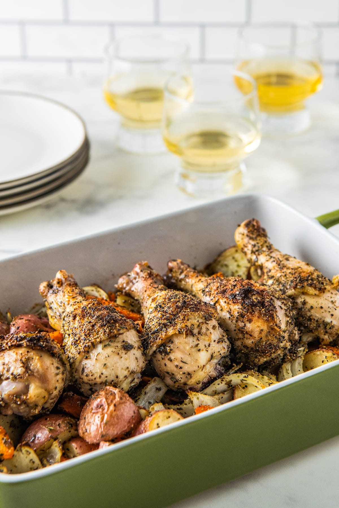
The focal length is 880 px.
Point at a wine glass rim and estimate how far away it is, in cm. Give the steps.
Position in the image: (213, 102)
Edge pixels: (164, 92), (256, 89)
Size in pixels = √((256 - 164)² + (92 - 89)²) = 92 px
Actual size ≈ 8.2 cm
Depth = focal length × actual size / size in pixels = 880 × 8.2 / 92 = 78.4 cm
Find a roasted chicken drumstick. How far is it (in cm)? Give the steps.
Position in the image: (243, 313)
Edge pixels: (171, 260), (292, 350)
Size in pixels = √((292 - 171)² + (350 - 260)²) = 151 px
Actual size ≈ 9.8 cm
Depth = focal length × actual size / size in pixels = 880 × 9.8 / 151 = 57.1 cm
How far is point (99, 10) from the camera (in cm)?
109.8
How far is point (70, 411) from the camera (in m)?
0.546
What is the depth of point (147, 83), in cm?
90.1
